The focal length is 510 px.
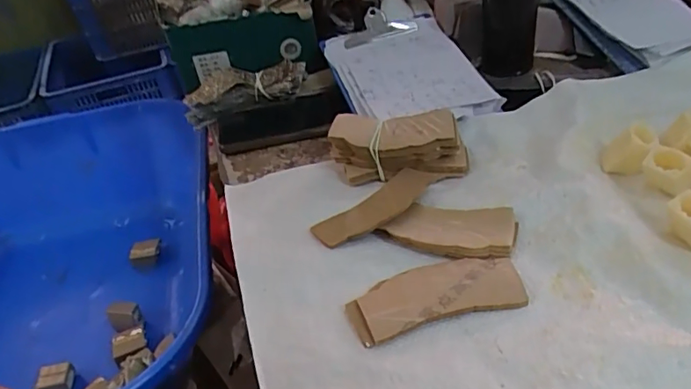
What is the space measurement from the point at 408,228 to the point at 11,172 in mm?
763

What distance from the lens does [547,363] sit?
0.30 meters

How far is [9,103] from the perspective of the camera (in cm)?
181.7

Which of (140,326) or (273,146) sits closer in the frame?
(273,146)

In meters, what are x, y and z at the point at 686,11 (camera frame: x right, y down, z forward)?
(0.430, -0.230, 0.617)

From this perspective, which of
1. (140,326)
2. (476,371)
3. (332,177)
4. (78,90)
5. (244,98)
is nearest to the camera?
(476,371)

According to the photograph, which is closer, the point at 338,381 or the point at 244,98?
the point at 338,381

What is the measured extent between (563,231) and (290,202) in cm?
23.3

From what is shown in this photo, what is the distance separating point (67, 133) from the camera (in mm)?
888

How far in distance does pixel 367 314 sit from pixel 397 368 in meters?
0.04

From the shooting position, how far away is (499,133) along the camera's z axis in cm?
50.3

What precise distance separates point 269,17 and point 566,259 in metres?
0.44

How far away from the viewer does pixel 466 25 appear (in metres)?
0.65

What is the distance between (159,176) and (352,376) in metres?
0.67

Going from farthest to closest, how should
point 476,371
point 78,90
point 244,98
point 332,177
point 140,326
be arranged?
point 78,90 → point 140,326 → point 244,98 → point 332,177 → point 476,371

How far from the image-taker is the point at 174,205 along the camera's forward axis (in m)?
0.90

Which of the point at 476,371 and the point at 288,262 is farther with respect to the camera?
the point at 288,262

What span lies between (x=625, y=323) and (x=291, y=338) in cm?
21.9

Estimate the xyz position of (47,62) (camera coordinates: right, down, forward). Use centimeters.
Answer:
(-102.7, -45.4, 194.0)

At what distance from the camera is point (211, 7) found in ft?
2.13

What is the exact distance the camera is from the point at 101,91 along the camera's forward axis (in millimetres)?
1779

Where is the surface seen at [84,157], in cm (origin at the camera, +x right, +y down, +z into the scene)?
(-41.8, -5.7, 88.8)

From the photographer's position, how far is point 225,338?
1332 mm
